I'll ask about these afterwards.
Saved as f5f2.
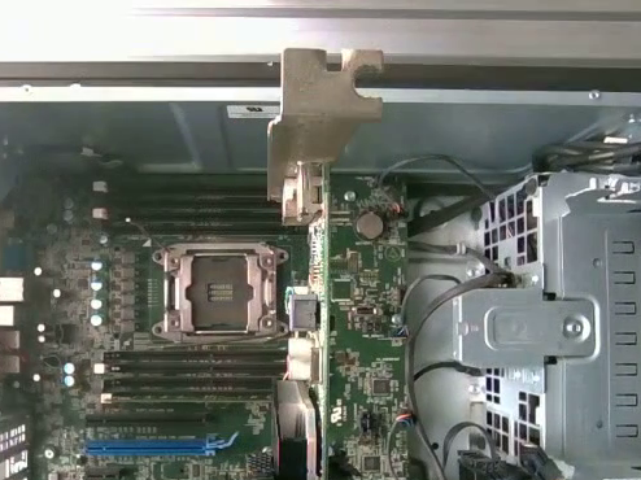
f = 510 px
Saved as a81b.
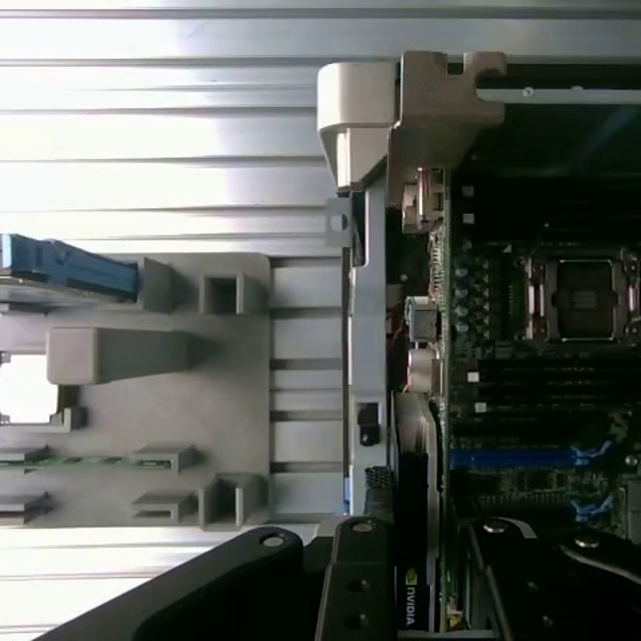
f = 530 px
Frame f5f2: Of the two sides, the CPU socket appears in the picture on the left.
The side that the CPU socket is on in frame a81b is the right.
